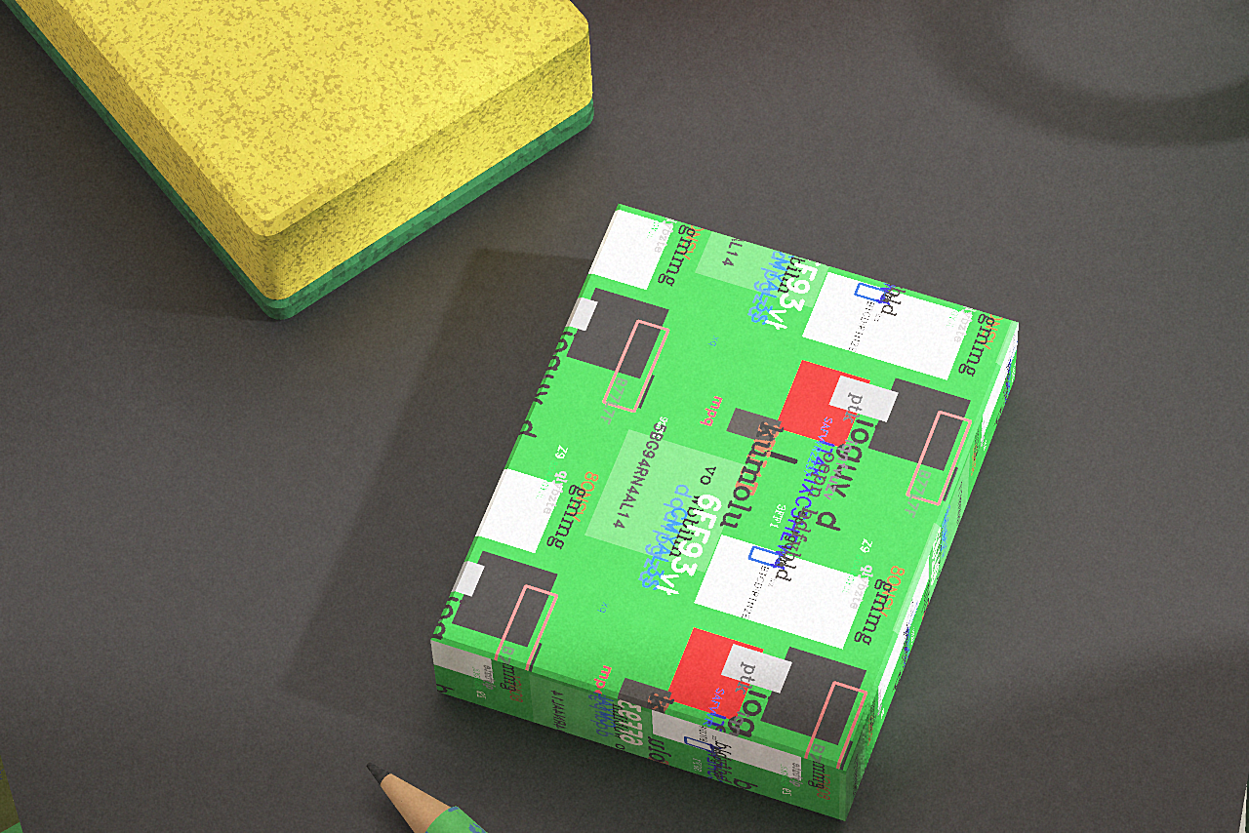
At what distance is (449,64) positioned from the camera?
0.971m

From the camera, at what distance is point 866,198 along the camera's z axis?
3.255 feet

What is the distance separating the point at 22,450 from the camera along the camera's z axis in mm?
971

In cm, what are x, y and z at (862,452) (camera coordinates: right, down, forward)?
(4.1, 0.6, 94.2)

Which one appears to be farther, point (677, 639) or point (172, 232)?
point (172, 232)

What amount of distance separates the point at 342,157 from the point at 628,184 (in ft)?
0.198

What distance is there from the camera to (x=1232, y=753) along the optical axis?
3.067 ft

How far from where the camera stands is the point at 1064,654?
37.21 inches

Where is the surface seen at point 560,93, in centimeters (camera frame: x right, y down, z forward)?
(-1.2, -5.8, 98.5)

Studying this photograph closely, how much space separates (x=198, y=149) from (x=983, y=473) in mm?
150

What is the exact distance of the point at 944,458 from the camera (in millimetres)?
941

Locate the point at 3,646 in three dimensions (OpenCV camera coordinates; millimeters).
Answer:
(-108, 40, 952)

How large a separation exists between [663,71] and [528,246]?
1.76 inches

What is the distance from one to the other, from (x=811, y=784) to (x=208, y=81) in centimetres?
16.9

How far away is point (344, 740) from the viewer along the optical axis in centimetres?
94.1

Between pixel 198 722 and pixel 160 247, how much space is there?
9.7 cm

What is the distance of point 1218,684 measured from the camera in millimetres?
941

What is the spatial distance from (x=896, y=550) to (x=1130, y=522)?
5.0 cm

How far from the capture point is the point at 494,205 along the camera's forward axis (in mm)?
994
